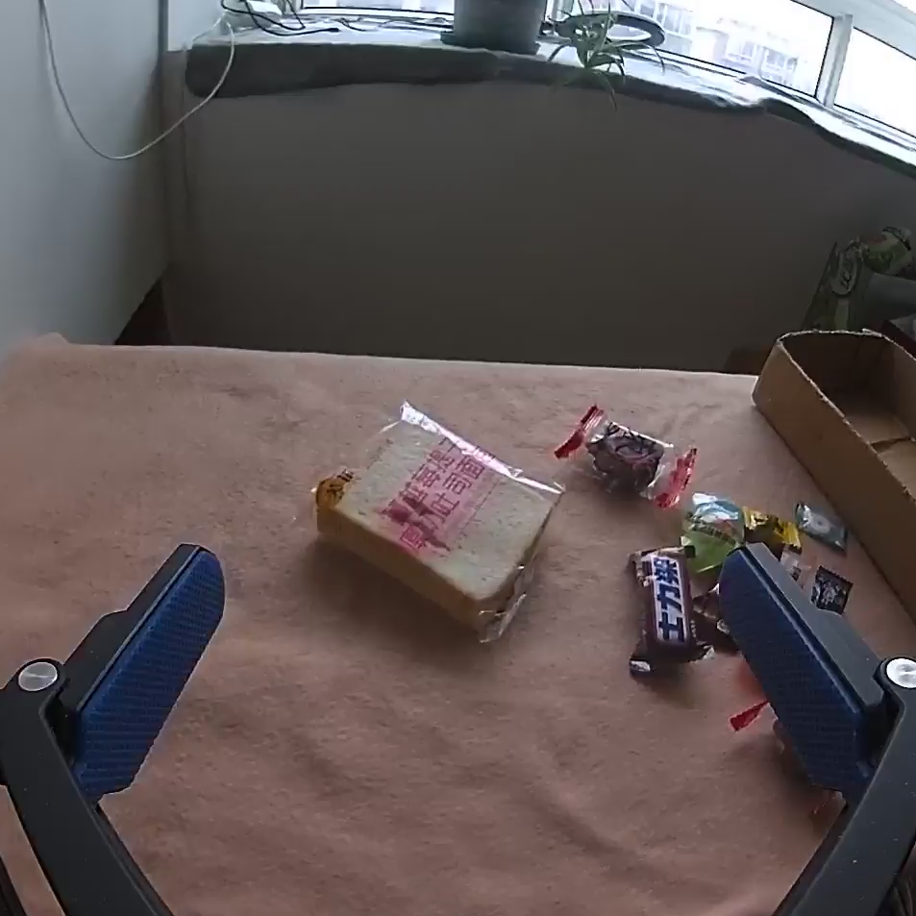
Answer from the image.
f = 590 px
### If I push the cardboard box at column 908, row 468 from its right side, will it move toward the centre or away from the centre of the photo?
toward the centre

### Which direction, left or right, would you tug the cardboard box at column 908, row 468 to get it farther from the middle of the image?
right

